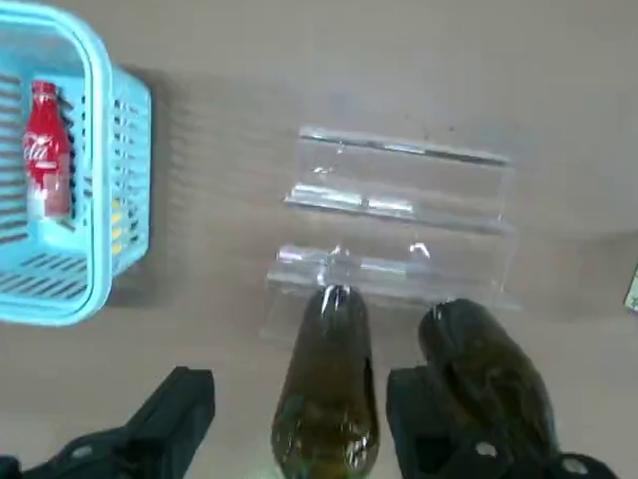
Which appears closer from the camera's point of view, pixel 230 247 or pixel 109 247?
pixel 109 247

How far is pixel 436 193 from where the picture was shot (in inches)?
22.47

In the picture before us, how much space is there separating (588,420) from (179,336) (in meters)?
0.657

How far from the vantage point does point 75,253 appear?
610 millimetres

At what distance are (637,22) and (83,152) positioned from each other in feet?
2.507

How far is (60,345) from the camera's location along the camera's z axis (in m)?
0.654

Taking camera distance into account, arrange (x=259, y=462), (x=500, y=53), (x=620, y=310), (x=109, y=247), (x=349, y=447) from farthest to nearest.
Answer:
(x=259, y=462) > (x=620, y=310) > (x=500, y=53) > (x=109, y=247) > (x=349, y=447)

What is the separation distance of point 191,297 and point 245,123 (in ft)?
0.884

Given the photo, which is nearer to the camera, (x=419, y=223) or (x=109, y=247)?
(x=109, y=247)

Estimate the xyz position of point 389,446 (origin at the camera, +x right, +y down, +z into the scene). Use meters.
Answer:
(0.115, 0.338, 0.652)

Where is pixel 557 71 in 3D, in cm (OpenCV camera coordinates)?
(31.5, -22.2, 53.1)

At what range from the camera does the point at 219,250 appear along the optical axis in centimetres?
60.6

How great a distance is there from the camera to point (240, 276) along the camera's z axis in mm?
612

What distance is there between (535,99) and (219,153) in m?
0.436

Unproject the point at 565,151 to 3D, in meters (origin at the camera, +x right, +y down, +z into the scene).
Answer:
(0.338, -0.121, 0.549)

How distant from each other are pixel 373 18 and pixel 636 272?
51.4cm

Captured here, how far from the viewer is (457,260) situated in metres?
0.587

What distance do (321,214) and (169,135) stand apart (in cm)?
24.1

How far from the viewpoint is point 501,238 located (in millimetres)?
577

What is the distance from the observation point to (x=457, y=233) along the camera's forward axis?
0.580 meters

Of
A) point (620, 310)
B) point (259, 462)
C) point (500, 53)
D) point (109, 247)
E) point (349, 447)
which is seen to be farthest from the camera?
point (259, 462)

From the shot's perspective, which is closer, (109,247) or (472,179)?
(109,247)

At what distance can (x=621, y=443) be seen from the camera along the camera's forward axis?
0.626m
